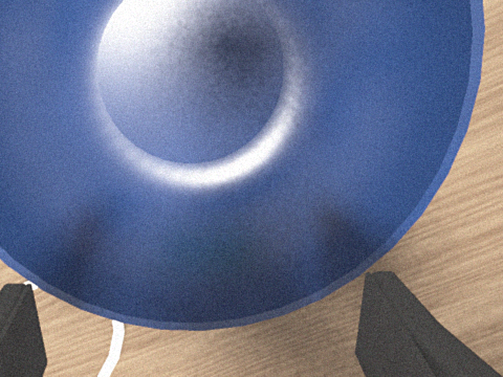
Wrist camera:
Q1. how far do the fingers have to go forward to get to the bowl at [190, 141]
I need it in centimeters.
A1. ~7.2 cm.

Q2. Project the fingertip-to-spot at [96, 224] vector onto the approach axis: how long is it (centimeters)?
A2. ~5.5 cm.

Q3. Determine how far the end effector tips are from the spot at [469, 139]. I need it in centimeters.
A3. ~12.6 cm.

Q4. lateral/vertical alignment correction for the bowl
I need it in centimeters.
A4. Left: 0.2 cm, up: 1.8 cm.

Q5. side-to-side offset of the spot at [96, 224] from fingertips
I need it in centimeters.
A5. Left: 3.3 cm.

